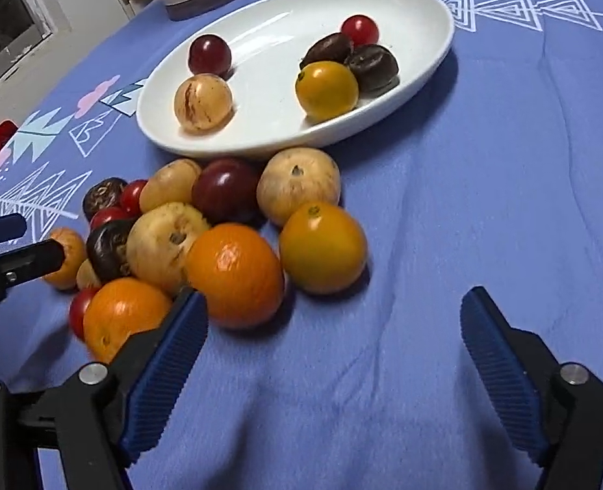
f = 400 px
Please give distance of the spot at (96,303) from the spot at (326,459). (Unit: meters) 0.117 m
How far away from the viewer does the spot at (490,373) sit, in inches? 3.6 in
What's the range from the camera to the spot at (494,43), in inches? 10.3 in
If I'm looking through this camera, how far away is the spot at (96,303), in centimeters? 16.3 cm
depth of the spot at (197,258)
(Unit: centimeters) 16.5 cm
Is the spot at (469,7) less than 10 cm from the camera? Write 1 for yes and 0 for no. 0
